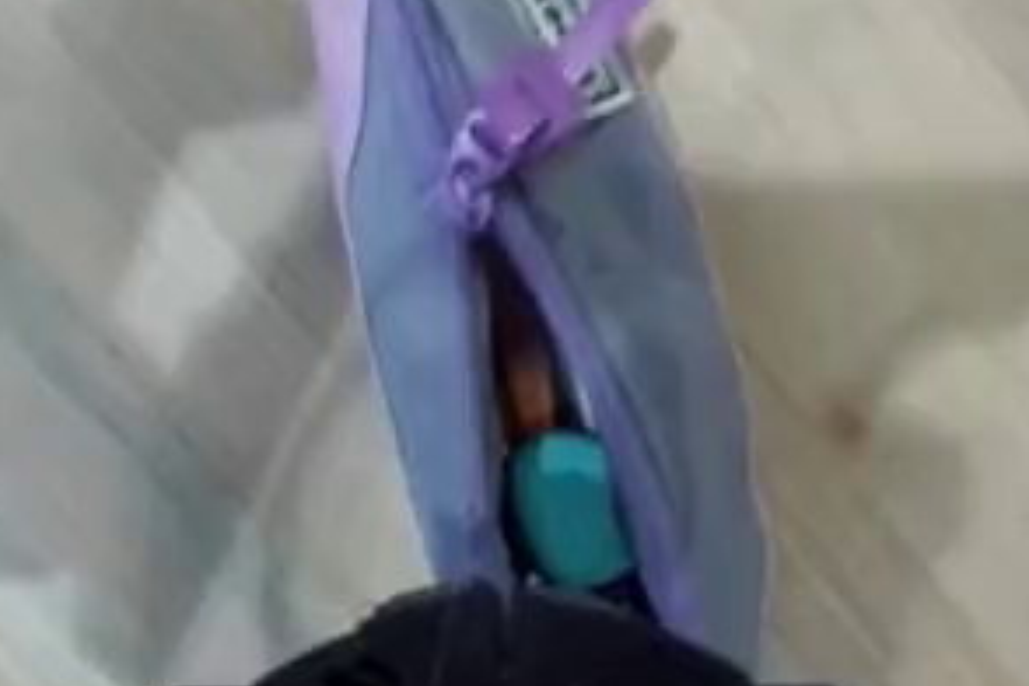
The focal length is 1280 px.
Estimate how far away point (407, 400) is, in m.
0.28
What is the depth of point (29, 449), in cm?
37.2
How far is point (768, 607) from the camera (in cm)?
36.0
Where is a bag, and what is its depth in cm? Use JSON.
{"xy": [554, 358], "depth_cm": 26.2}
